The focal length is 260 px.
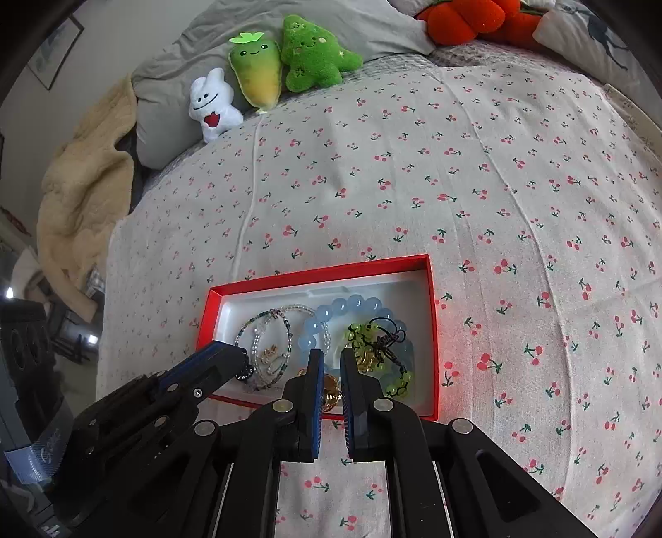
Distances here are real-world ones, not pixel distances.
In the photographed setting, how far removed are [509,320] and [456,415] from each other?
76 mm

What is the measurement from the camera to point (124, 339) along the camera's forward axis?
33.1 centimetres

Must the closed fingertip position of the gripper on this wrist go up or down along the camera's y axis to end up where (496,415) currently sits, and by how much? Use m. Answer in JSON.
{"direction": "down", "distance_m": 0.044}

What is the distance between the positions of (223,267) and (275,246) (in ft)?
0.242

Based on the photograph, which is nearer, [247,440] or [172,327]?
[247,440]

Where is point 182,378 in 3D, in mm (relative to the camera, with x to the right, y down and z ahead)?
(-81, 47, 115)

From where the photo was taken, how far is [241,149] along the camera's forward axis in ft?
1.105

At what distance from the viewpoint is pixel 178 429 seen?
0.082 meters

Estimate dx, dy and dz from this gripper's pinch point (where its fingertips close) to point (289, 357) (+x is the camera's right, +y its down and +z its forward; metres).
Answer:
(-0.031, 0.009, 0.040)

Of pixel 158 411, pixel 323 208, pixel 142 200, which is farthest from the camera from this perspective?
pixel 142 200

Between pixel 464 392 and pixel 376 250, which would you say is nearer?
pixel 464 392

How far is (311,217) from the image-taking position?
0.246m

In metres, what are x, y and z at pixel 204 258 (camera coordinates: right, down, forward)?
(-0.166, -0.043, 0.299)

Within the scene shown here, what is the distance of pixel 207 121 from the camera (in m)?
0.430

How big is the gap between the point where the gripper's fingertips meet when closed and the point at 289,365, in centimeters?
5.0

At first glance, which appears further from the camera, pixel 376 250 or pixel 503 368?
pixel 376 250

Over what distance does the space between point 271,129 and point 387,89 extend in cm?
18.1

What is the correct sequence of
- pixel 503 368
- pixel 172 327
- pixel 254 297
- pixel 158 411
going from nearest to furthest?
pixel 158 411
pixel 503 368
pixel 254 297
pixel 172 327

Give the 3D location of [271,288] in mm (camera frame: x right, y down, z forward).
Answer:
(-47, -2, 191)

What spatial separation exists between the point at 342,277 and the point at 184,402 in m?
0.120

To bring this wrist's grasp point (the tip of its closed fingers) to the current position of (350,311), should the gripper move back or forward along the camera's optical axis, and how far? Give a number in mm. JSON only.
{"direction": "forward", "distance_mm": 31}

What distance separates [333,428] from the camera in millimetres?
168

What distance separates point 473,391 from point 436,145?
249 mm

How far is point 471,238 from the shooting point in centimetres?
18.1

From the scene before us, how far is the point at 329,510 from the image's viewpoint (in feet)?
0.453

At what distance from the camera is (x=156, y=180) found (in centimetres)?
62.3

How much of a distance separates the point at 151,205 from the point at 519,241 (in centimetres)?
60.4
